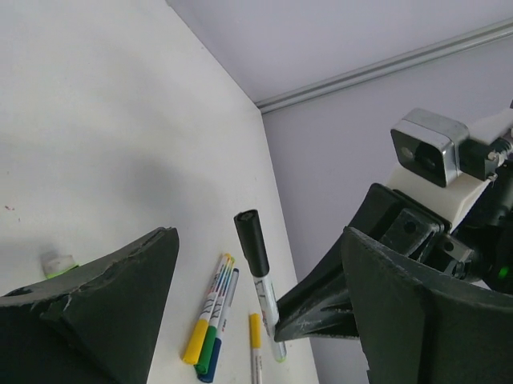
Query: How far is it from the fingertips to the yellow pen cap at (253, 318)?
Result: approx. 29.8 centimeters
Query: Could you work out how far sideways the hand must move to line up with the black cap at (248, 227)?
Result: left 0.4 centimeters
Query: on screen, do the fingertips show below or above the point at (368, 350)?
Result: above
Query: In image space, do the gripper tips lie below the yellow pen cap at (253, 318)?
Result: no
